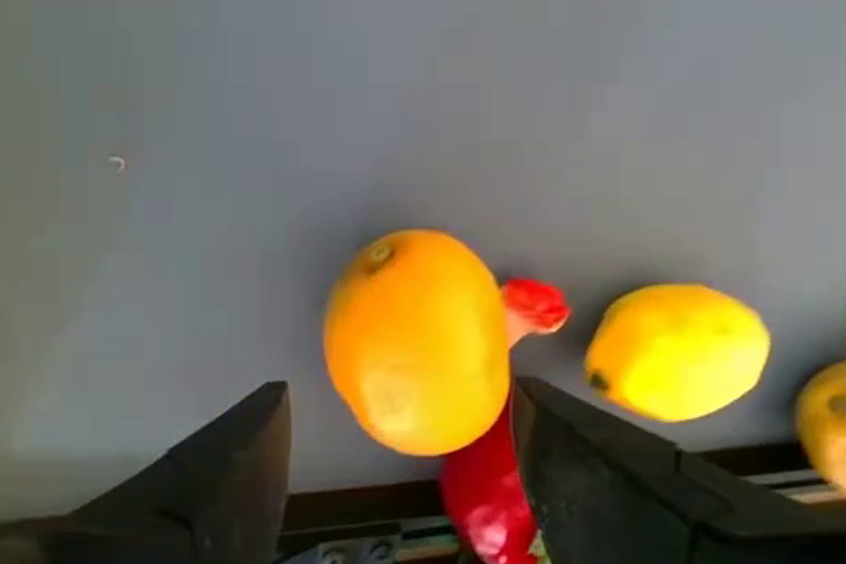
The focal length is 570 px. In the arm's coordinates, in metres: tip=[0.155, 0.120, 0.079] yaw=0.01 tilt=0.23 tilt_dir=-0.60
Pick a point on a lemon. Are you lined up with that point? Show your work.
Lemon: pixel (679, 350)
Spot straight below the gripper: (320, 243)
Error right in the picture ≈ 0.119 m
Error up in the picture ≈ -0.034 m
Picture right, in the arm's axes = (cos(yaw), sin(yaw)) = (cos(0.01), sin(0.01)) = (1.000, 0.010)
Picture up, in the arm's axes = (-sin(yaw), cos(yaw)) = (-0.010, 1.000)
Move = error right * picture right + error up * picture up = 0.119 * (1.000, 0.010) + (-0.034) * (-0.010, 1.000) = (0.119, -0.033) m
Goal = tip + move = (0.155, 0.120) + (0.119, -0.033) = (0.274, 0.087) m
Length of the move = sqrt(0.119^2 + (-0.033)^2) = 0.123 m
Lined up (within 0.02 m)? 0.123 >= 0.02, so no
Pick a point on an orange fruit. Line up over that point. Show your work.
Orange fruit: pixel (416, 316)
Spot straight below the gripper: (320, 243)
Error right in the picture ≈ 0.020 m
Error up in the picture ≈ -0.006 m
Picture right, in the arm's axes = (cos(yaw), sin(yaw)) = (cos(0.01), sin(0.01)) = (1.000, 0.010)
Picture up, in the arm's axes = (-sin(yaw), cos(yaw)) = (-0.010, 1.000)
Move = error right * picture right + error up * picture up = 0.020 * (1.000, 0.010) + (-0.006) * (-0.010, 1.000) = (0.020, -0.006) m
Goal = tip + move = (0.155, 0.120) + (0.020, -0.006) = (0.175, 0.114) m
Length of the move = sqrt(0.020^2 + (-0.006)^2) = 0.021 m
Already lined up (within 0.02 m)? 0.021 >= 0.02, so no
